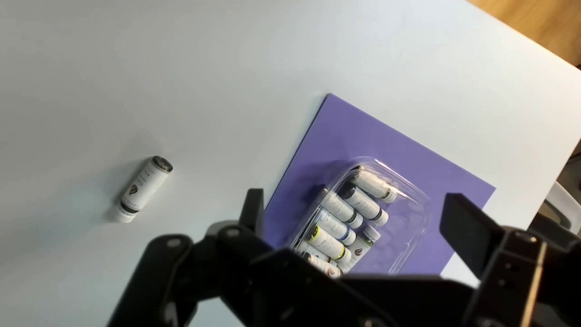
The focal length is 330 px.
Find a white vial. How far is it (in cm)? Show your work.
Position in the image: (154, 174)
Endpoints: (118, 220), (165, 159)
Size in pixels = √((165 − 118)² + (220 − 159)²) = 77 px
Real size ≈ 8.1 cm
Depth = focal length × real size / size in pixels = 330 × 8.1 / 77 = 34.7 cm
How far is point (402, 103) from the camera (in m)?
0.43
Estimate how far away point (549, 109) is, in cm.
49.8
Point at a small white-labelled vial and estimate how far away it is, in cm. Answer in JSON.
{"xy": [342, 210], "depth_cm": 42.4}
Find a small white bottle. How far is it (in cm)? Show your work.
Position in the image: (364, 242)
Endpoints: (341, 268), (375, 229)
Size in pixels = √((375 − 341)² + (268 − 229)²) = 52 px
Real size ≈ 7.0 cm
Depth = focal length × real size / size in pixels = 330 × 7.0 / 52 = 44.4 cm
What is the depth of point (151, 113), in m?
0.35
